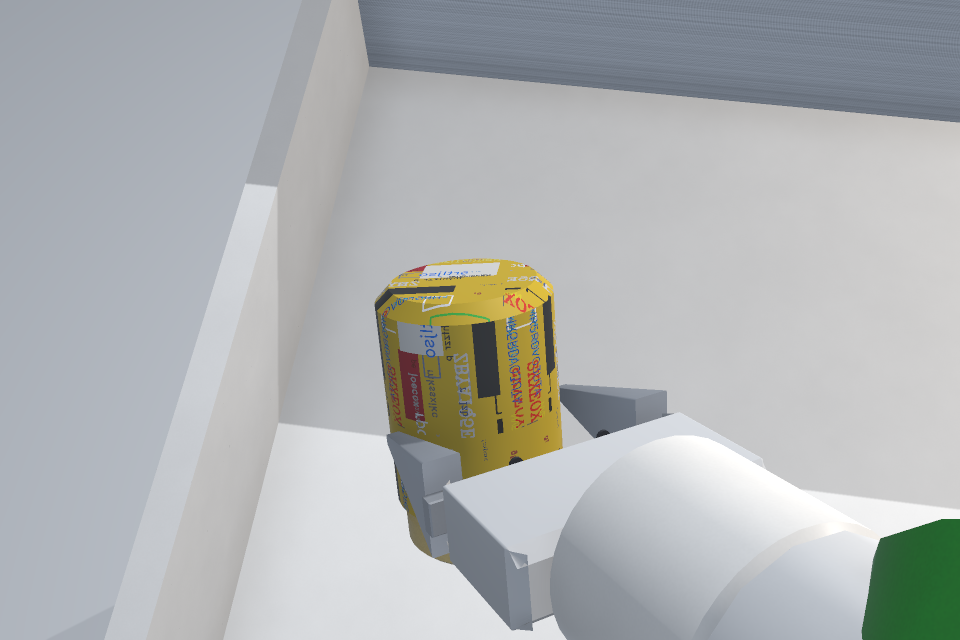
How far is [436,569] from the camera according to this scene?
605mm

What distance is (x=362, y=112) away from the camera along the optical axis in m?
0.78

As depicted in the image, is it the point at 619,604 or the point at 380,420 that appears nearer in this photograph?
the point at 619,604

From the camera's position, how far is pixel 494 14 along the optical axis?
728 millimetres

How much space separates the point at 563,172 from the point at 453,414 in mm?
423

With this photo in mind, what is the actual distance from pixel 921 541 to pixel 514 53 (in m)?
0.63

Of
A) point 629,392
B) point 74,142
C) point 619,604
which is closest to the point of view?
point 619,604

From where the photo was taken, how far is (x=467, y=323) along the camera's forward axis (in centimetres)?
34.2

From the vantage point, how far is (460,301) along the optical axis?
348 mm

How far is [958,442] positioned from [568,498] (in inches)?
17.68

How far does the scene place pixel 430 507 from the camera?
31.1 centimetres

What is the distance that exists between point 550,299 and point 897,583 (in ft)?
0.62

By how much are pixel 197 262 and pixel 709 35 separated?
131.2cm

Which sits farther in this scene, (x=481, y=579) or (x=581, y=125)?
(x=581, y=125)

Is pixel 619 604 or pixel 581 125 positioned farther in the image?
pixel 581 125

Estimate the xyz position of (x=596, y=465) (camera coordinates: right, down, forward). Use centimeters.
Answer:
(3.7, 4.6, 30.9)

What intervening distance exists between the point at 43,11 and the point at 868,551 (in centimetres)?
229.6

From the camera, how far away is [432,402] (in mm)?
355

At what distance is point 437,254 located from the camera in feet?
2.34

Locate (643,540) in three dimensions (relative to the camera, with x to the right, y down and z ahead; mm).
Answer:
(41, 55, 243)

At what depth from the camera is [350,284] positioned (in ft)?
2.30

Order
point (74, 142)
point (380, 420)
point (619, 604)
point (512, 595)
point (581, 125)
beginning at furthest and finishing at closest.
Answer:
point (74, 142), point (581, 125), point (380, 420), point (512, 595), point (619, 604)

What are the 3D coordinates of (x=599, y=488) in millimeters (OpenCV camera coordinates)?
(32, 46, 264)
